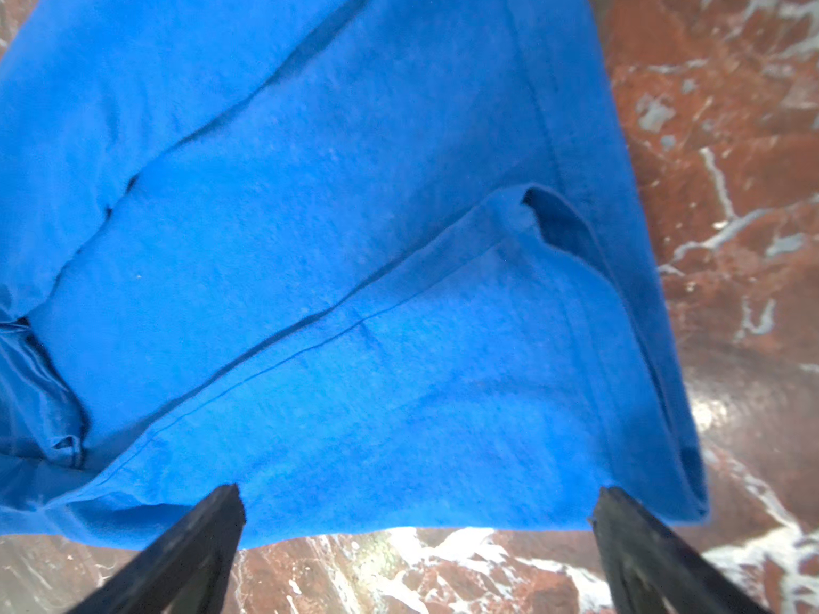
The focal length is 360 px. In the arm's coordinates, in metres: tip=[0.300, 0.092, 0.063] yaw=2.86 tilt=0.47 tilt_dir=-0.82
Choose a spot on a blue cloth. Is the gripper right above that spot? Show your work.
Blue cloth: pixel (285, 260)
Spot straight below the gripper: (460, 408)
Offset right in the image ≈ -0.079 m
Offset up in the image ≈ 0.049 m
Image right, in the arm's axes = (cos(yaw), sin(yaw)) = (cos(2.86), sin(2.86)) = (-0.961, 0.278)
Image up, in the arm's axes = (-sin(yaw), cos(yaw)) = (-0.278, -0.961)
Move = offset right · image right + offset up · image up = -0.079 · (-0.961, 0.278) + 0.049 · (-0.278, -0.961) = (0.062, -0.069) m
New position = tip + move = (0.300, 0.092) + (0.062, -0.069) = (0.362, 0.023) m
Distance to move = √(0.062² + (-0.069)²) = 0.093 m
Lined up (within 0.02 m)? 0.093 ≥ 0.02, so no
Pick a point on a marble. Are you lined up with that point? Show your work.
Marble: pixel (776, 75)
Spot straight below the gripper: (460, 408)
Offset right in the image ≈ 0.078 m
Offset up in the image ≈ 0.101 m
Image right, in the arm's axes = (cos(yaw), sin(yaw)) = (cos(2.86), sin(2.86)) = (-0.961, 0.278)
Image up, in the arm's axes = (-sin(yaw), cos(yaw)) = (-0.278, -0.961)
Move = offset right · image right + offset up · image up = 0.078 · (-0.961, 0.278) + 0.101 · (-0.278, -0.961) = (-0.103, -0.075) m
New position = tip + move = (0.300, 0.092) + (-0.103, -0.075) = (0.197, 0.017) m
Distance to move = √((-0.103)² + (-0.075)²) = 0.127 m
Lined up (within 0.02 m)? 0.127 ≥ 0.02, so no
